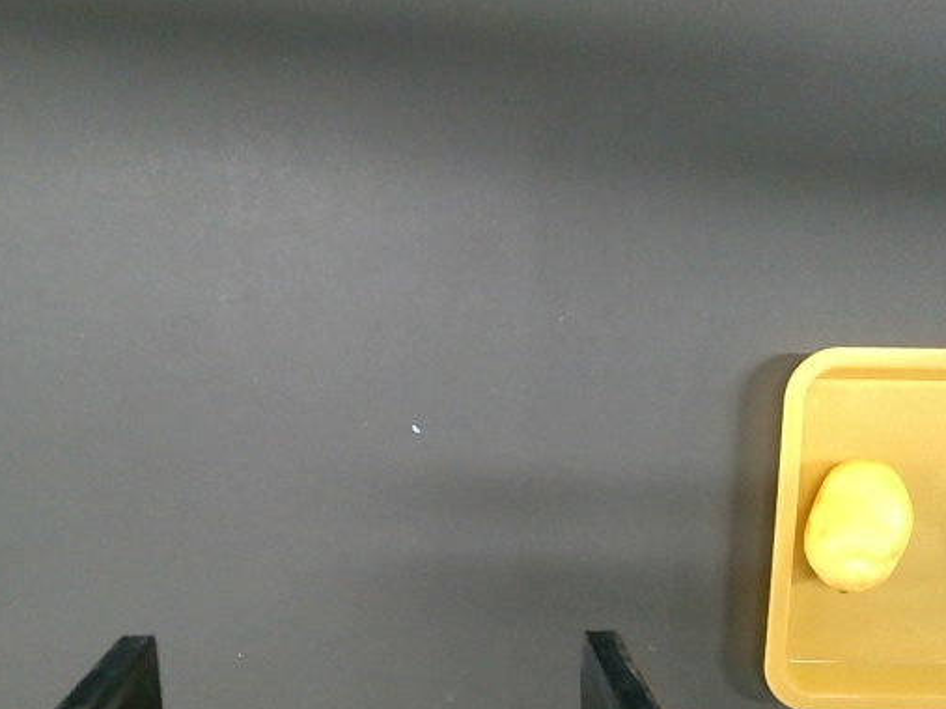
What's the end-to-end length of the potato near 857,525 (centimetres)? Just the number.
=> 9.4
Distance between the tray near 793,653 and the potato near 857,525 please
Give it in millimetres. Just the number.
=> 121
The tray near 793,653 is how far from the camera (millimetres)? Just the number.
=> 540
